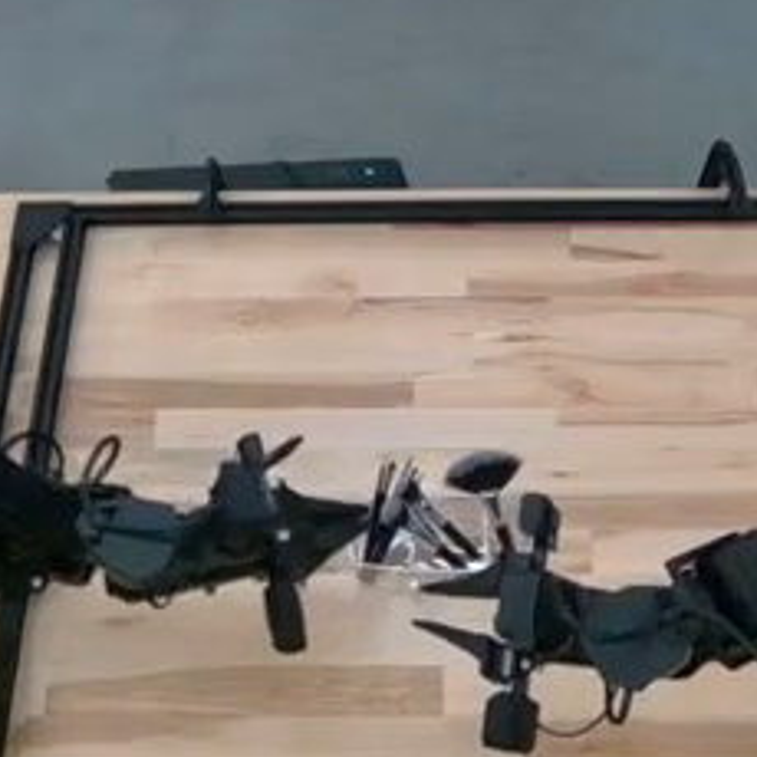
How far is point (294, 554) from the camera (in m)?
0.84
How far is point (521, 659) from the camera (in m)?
0.69
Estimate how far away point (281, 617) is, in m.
0.80
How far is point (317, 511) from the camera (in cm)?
87.8
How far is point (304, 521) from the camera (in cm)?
88.9
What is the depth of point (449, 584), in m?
0.80
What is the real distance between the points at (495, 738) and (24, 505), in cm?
38.8
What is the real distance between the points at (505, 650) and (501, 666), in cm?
1.3
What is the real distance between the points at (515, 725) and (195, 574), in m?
0.28
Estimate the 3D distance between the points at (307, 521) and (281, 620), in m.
0.11
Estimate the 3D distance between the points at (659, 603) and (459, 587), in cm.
18.3
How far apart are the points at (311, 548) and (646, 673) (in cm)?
31.4
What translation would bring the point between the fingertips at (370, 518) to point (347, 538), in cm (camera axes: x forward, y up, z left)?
-1.7, -1.4, 1.8
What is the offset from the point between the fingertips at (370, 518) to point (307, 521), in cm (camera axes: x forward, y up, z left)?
-0.1, -0.3, 5.3
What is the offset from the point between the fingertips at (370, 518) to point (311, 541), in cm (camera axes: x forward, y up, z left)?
-3.5, -1.3, 4.6
